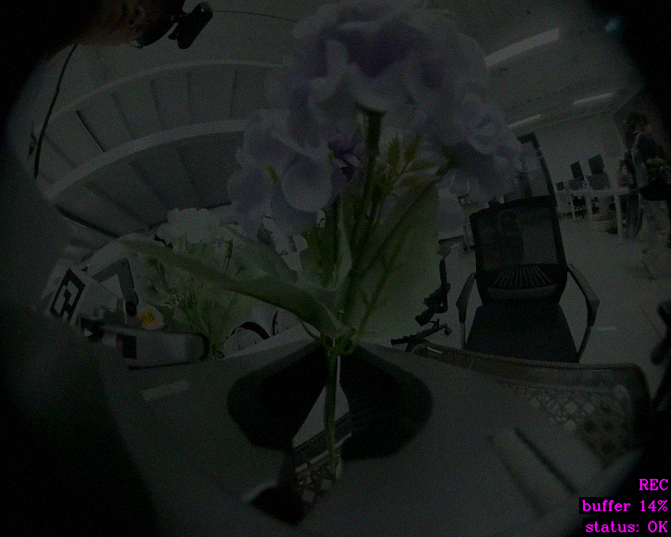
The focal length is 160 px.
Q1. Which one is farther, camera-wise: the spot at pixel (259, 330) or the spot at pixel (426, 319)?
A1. The spot at pixel (259, 330).

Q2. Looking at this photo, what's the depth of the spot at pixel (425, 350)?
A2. Around 39.9 cm.

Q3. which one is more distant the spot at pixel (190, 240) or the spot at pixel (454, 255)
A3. The spot at pixel (454, 255).

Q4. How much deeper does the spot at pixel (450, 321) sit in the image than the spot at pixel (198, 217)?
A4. Around 112.8 cm.

